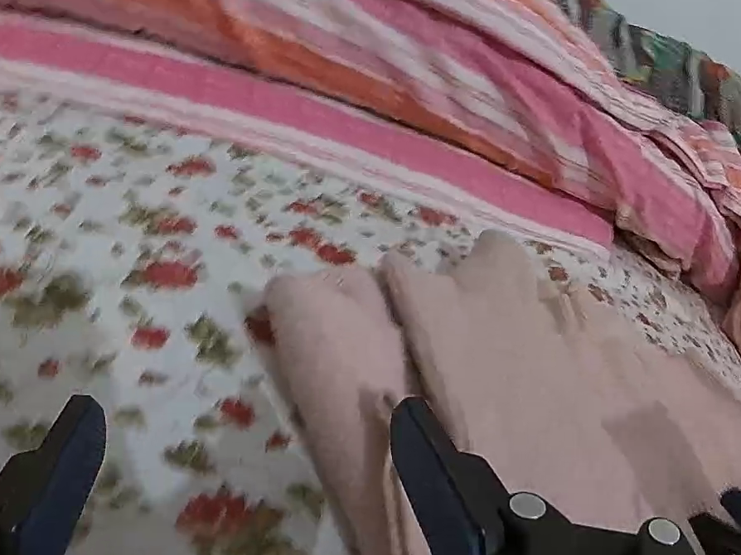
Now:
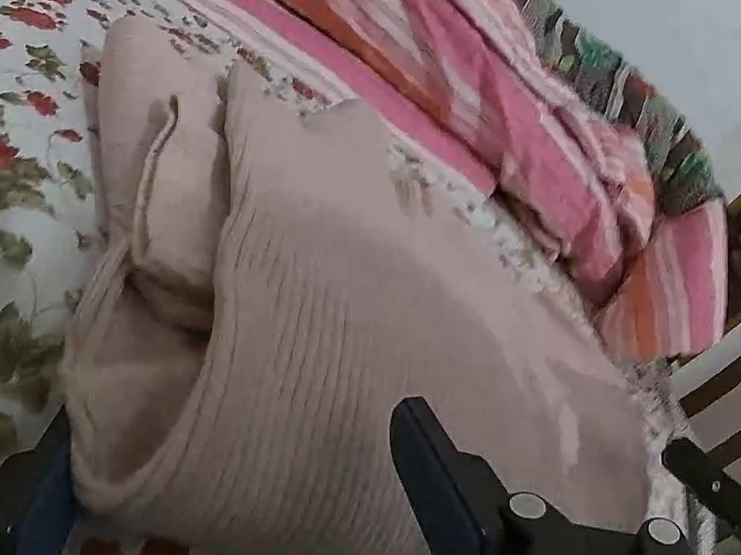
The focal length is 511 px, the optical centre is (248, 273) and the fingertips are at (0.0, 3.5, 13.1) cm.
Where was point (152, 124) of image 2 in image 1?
[370, 425]
